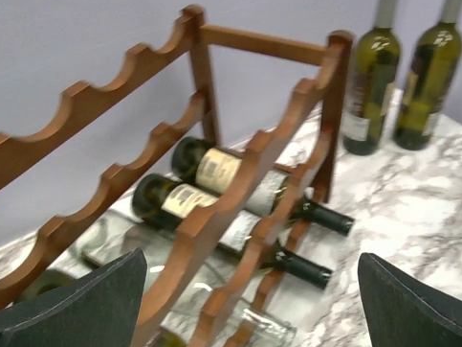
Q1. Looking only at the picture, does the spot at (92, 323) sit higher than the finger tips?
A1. No.

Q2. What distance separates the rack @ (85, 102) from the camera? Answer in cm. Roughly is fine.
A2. About 38 cm.

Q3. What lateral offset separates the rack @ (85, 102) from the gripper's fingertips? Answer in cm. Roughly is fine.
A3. 18 cm to the left.

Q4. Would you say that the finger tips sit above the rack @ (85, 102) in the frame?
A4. No.

